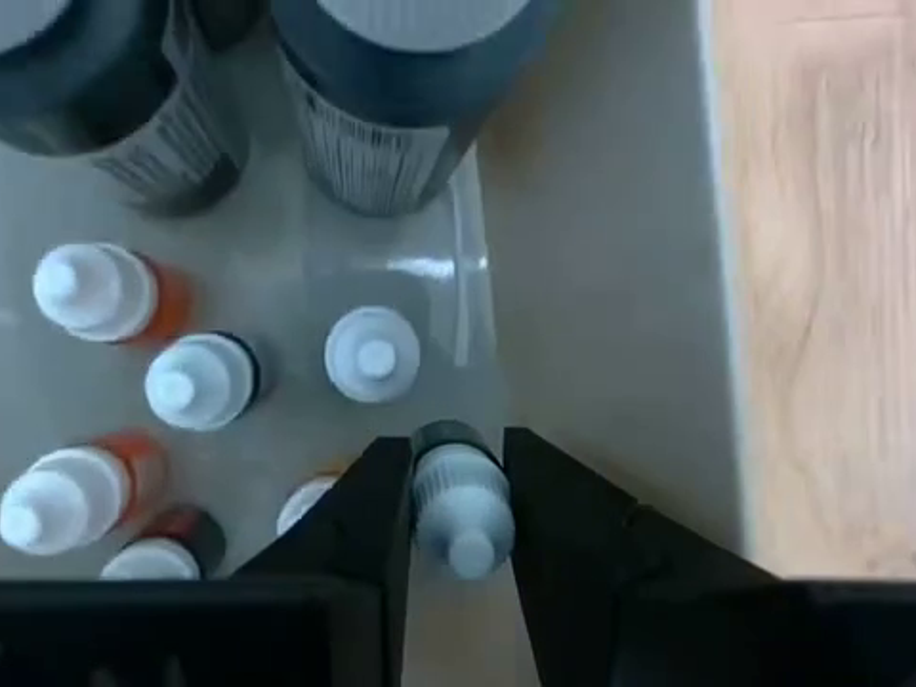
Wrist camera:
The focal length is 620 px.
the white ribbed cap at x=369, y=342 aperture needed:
1.7 centimeters
